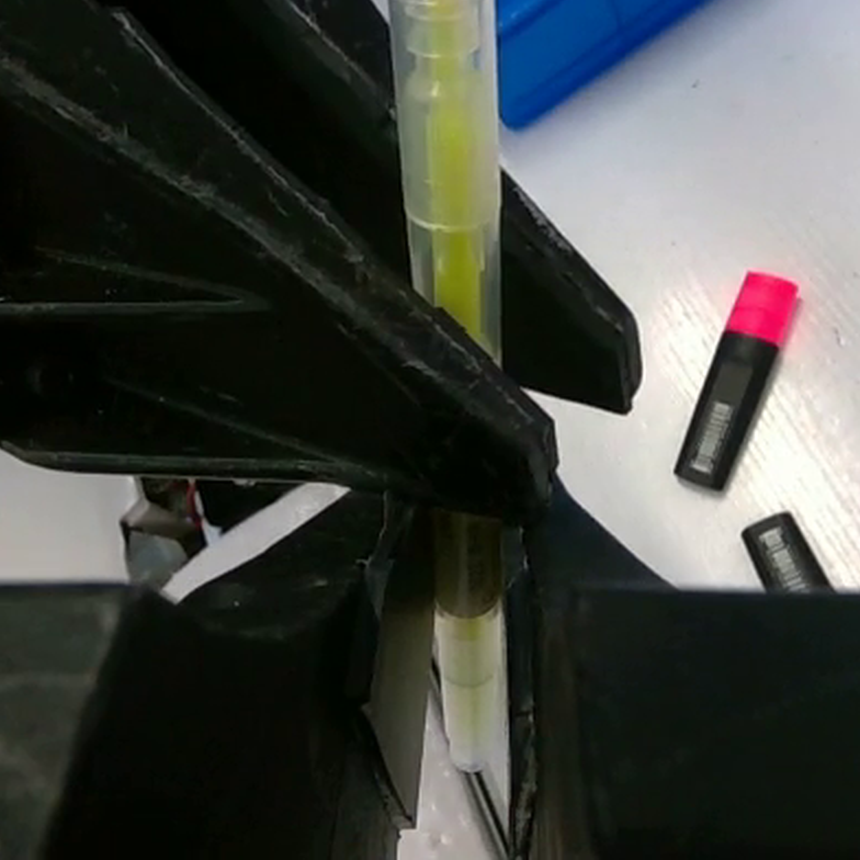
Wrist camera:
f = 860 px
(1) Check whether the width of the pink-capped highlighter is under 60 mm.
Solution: yes
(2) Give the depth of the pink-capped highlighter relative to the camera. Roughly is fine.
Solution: Roughly 396 mm from the viewpoint.
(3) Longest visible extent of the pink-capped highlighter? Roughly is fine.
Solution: Roughly 103 mm.
